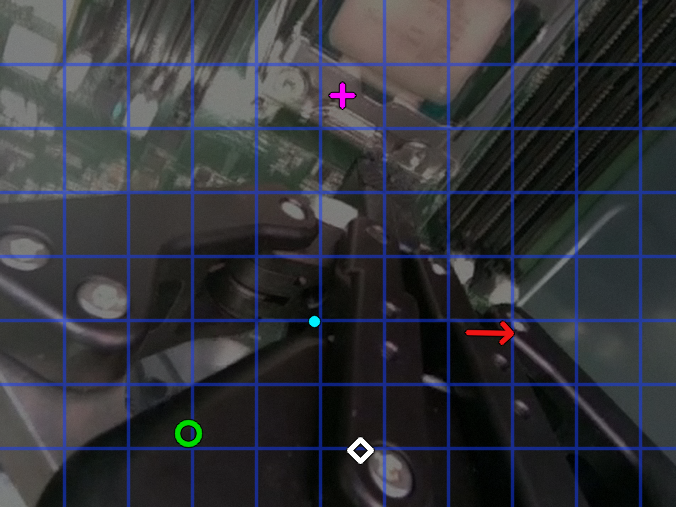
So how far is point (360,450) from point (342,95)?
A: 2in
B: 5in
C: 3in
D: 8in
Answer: B: 5in
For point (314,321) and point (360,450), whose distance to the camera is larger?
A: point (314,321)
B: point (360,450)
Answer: A: point (314,321)
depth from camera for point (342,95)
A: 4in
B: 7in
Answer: B: 7in
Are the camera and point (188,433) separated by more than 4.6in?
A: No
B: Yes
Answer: A: No
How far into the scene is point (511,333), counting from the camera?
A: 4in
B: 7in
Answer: A: 4in
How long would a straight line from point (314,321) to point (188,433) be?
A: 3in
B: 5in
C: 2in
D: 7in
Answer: C: 2in
